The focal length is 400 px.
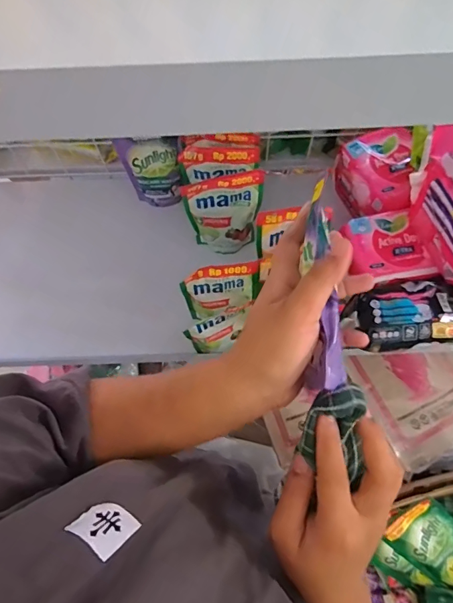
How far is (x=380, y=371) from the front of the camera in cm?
77.9

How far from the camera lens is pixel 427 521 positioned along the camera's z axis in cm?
50.8

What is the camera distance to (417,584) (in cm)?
53.8

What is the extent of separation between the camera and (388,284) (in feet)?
1.524

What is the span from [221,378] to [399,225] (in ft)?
1.140

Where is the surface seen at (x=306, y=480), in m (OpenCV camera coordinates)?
(0.056, 0.126, 0.273)

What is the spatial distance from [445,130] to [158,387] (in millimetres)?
371

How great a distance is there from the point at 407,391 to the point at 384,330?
0.398 m

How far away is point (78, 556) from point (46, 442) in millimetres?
110

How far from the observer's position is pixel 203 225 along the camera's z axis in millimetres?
533

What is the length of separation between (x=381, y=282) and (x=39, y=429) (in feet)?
1.241

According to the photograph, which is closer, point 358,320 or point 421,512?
point 358,320

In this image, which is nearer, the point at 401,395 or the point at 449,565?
the point at 449,565

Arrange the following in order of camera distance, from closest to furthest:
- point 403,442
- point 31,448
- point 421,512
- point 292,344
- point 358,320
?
point 292,344 < point 31,448 < point 358,320 < point 421,512 < point 403,442

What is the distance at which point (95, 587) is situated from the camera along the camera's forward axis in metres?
0.187

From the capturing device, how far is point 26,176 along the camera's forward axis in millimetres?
653

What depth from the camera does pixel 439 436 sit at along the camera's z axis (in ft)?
2.358

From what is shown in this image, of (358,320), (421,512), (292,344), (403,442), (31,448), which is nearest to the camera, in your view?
(292,344)

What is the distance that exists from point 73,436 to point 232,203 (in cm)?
32.5

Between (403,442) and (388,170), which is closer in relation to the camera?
(388,170)

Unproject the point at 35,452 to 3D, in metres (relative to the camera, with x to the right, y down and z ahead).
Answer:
(-0.130, 0.103, 0.272)

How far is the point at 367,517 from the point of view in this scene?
10.01 inches

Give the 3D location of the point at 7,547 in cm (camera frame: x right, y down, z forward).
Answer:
(-10.0, 11.3, 18.1)
